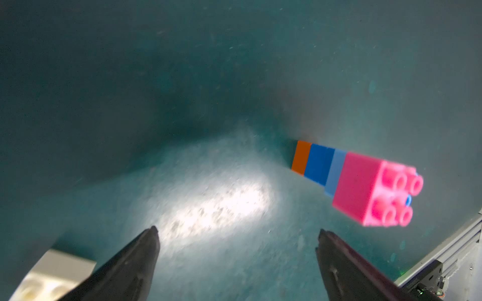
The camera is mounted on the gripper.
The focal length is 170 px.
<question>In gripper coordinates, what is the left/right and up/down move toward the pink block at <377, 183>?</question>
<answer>right 6.9 cm, then up 3.5 cm</answer>
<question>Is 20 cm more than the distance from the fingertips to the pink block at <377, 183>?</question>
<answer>yes</answer>
